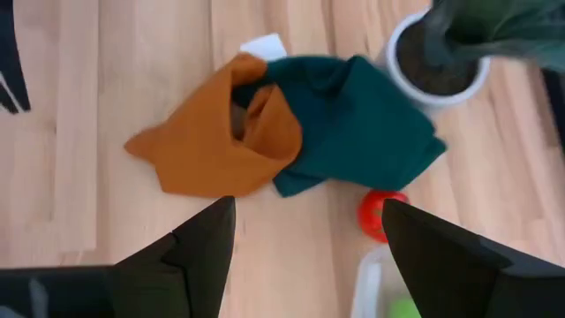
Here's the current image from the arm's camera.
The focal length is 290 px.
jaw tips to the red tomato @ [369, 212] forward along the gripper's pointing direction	148 millimetres
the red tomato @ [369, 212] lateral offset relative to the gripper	Right by 74 millimetres
